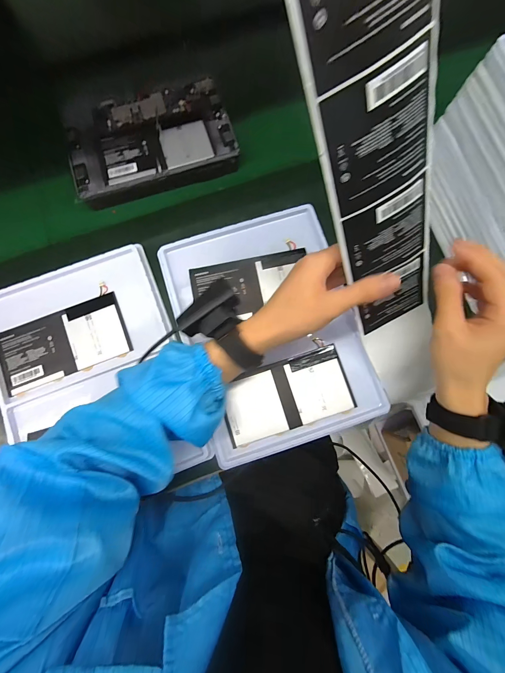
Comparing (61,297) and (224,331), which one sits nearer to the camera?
(224,331)

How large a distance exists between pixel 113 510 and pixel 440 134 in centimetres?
58.5

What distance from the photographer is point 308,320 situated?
25.4 centimetres

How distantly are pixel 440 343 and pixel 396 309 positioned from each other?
6.8 centimetres

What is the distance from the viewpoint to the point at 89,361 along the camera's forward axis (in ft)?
1.223

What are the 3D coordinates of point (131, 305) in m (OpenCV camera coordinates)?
(-0.173, -0.044, 0.381)

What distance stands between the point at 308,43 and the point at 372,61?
0.041 meters

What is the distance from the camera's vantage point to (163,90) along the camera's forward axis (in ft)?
1.443

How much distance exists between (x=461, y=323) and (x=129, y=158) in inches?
19.62

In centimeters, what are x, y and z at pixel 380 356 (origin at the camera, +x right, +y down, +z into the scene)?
(18.3, 2.9, 38.3)

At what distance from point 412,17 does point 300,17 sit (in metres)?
0.068

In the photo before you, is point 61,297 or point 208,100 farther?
point 208,100

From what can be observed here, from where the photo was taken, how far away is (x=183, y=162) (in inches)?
16.36

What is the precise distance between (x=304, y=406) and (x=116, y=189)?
432mm

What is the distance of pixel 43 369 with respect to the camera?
37.0 cm

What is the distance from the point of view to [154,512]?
13.86 inches

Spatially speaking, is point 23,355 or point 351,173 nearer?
point 351,173

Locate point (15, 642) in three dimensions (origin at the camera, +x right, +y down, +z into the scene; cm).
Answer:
(-13.7, 17.8, 15.6)

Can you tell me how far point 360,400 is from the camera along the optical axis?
367mm

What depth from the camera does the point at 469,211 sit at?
363 millimetres

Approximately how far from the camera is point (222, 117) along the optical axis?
16.94 inches

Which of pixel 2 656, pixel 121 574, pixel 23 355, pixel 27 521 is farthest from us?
pixel 23 355

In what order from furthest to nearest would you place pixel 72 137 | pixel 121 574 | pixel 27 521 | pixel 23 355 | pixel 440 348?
pixel 72 137
pixel 23 355
pixel 440 348
pixel 121 574
pixel 27 521
